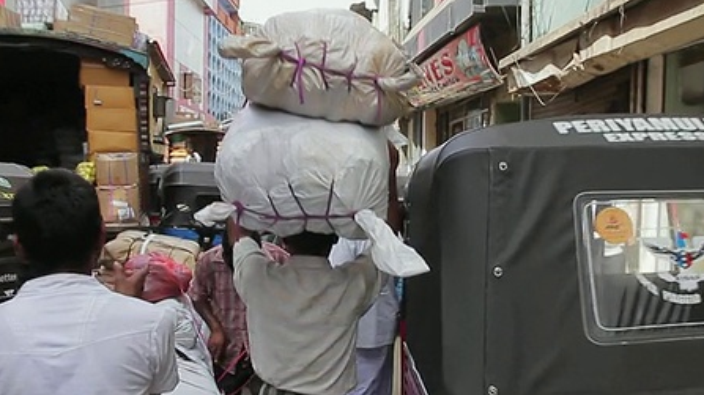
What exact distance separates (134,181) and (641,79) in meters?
5.39

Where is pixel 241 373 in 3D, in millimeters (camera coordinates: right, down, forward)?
(-583, 934, 4151)

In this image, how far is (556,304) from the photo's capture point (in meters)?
2.31

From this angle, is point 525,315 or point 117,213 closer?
point 525,315

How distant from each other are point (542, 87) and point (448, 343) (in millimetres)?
7479

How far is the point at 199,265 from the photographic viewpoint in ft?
13.7

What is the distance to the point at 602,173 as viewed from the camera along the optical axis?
7.83ft

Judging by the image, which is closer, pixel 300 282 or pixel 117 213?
pixel 300 282

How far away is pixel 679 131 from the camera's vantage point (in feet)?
8.19

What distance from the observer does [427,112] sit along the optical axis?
58.3 feet

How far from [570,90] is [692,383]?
812 cm

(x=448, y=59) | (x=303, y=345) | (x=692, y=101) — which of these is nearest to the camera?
(x=303, y=345)

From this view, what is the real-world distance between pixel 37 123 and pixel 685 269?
9957 millimetres

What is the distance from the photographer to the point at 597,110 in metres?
9.39

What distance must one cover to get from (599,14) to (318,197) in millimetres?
5711

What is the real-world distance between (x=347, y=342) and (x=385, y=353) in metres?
1.57

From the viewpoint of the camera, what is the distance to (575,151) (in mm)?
2392

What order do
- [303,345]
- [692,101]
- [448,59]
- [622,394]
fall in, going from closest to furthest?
[622,394] < [303,345] < [692,101] < [448,59]

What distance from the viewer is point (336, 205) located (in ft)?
8.16

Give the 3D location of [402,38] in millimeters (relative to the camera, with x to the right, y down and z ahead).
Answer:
(1292, -4058, 20229)

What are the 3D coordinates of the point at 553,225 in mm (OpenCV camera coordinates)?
(609, 86, 2357)

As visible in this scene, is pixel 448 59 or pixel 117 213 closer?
pixel 117 213

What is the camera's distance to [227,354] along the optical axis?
4.17 metres
